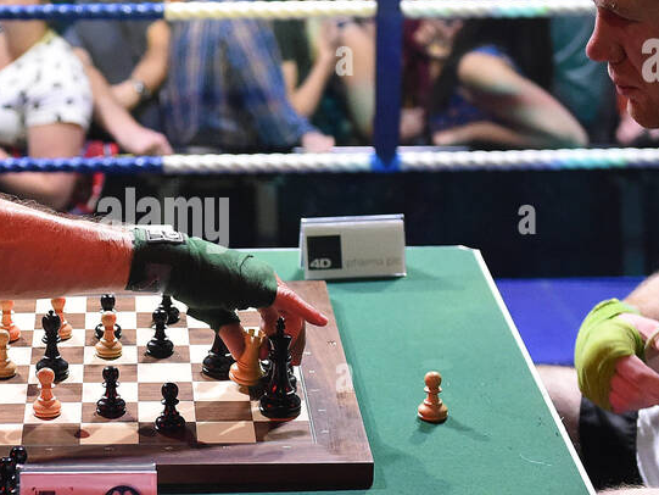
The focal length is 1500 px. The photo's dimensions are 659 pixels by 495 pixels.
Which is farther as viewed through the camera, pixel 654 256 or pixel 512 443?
pixel 654 256

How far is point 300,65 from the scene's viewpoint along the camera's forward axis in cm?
453

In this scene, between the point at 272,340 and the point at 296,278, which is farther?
the point at 296,278

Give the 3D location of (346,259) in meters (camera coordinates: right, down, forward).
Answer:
(0.03, 0.02, 2.58)

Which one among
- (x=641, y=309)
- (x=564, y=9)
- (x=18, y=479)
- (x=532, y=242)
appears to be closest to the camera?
(x=18, y=479)

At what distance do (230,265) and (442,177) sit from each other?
2581 millimetres

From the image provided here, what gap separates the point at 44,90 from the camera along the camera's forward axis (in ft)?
14.0

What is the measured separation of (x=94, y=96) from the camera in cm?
439

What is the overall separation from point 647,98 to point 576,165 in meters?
1.89

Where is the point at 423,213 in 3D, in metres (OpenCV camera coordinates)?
(0.28, -0.10, 4.54)

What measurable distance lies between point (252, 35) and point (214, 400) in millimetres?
2509

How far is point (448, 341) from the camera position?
2.33 metres

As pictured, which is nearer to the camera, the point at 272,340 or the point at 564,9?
the point at 272,340

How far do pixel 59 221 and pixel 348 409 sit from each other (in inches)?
18.2

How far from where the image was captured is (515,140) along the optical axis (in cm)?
459

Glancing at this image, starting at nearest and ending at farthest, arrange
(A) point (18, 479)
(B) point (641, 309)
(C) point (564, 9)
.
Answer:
1. (A) point (18, 479)
2. (B) point (641, 309)
3. (C) point (564, 9)

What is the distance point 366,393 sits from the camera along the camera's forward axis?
2142mm

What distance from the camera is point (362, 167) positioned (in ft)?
12.6

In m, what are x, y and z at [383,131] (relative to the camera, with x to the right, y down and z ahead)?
(0.14, -0.30, 3.89)

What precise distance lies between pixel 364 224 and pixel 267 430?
0.70 meters

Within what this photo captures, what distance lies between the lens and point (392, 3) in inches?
150

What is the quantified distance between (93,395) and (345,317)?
0.50 metres

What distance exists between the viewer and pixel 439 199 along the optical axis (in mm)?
4548
